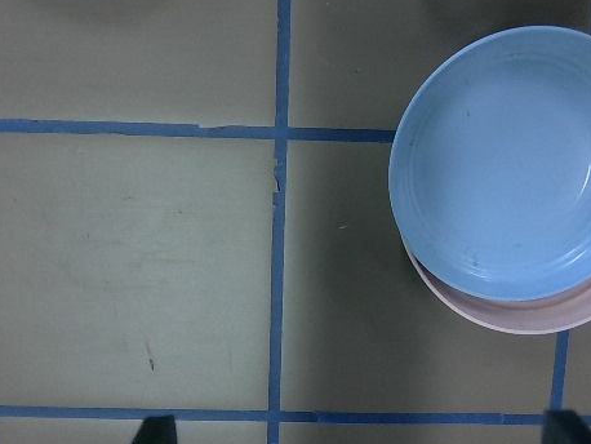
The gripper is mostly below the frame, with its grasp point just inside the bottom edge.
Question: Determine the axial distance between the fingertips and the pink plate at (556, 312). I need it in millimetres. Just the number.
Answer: 314

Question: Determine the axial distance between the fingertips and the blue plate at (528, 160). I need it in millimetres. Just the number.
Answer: 322

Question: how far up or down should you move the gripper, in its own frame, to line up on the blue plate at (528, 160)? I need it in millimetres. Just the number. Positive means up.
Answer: +64

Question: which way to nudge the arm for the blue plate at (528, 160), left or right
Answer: right

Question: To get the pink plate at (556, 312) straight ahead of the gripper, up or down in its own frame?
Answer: down

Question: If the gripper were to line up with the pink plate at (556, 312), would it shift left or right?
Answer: right

